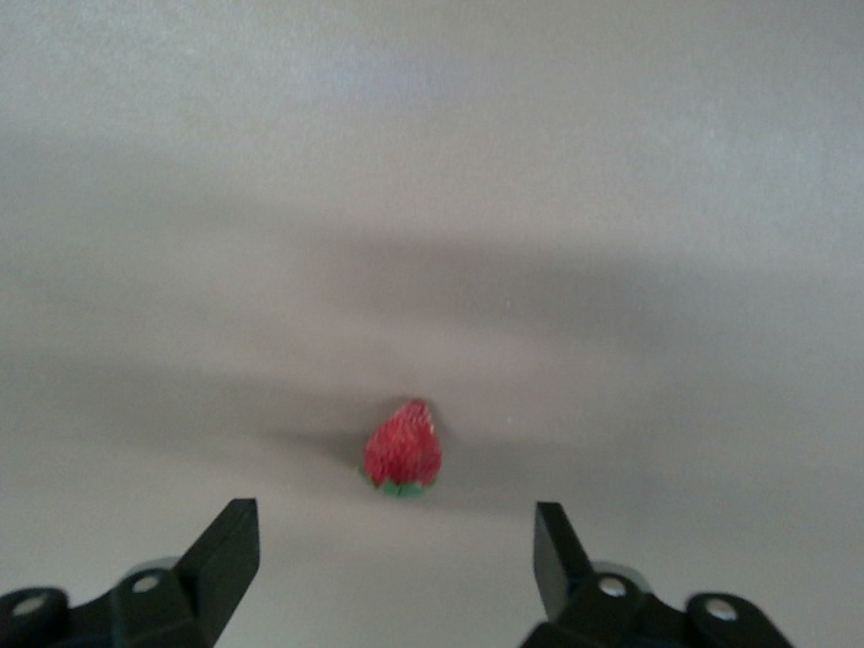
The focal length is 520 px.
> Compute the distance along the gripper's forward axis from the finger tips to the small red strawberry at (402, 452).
1.5 inches
